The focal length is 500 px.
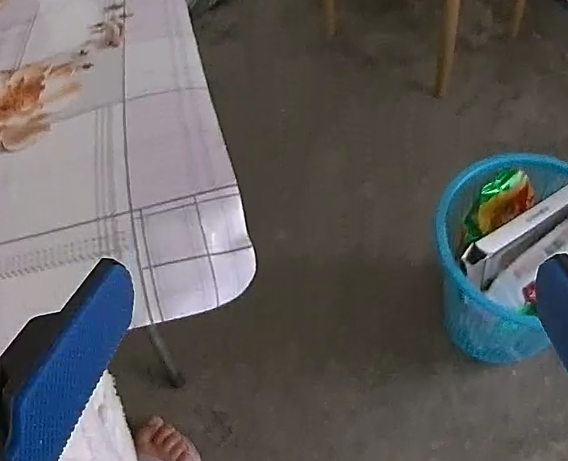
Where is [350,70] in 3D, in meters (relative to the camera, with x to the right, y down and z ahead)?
(0.142, -0.342, 1.015)

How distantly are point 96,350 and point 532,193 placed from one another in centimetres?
56.5

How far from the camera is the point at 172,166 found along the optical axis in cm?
22.7

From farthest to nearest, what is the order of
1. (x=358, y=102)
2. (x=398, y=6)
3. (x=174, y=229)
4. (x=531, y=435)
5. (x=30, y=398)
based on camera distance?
(x=398, y=6) > (x=358, y=102) > (x=531, y=435) > (x=174, y=229) > (x=30, y=398)

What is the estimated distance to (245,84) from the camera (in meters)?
1.013

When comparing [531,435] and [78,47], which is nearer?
[78,47]

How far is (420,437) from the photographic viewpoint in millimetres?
569

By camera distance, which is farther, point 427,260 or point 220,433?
point 427,260

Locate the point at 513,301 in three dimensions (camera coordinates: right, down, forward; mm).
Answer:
(231, 81, 468)

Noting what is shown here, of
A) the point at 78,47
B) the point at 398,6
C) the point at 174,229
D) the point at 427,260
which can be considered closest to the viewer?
the point at 174,229

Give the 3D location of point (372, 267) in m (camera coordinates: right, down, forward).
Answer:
(0.129, 0.057, 0.725)

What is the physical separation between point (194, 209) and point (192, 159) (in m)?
0.029

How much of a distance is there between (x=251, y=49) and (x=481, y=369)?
0.847 meters

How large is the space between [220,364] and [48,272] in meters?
0.486

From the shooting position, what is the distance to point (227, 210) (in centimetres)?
21.4

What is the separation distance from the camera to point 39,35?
333mm

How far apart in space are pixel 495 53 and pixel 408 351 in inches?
29.65

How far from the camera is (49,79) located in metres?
0.290

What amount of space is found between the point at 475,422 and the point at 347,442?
0.162m

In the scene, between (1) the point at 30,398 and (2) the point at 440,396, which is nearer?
(1) the point at 30,398

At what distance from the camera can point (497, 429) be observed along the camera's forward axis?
1.832 ft

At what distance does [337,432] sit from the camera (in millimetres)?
586

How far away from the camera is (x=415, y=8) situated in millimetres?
1161
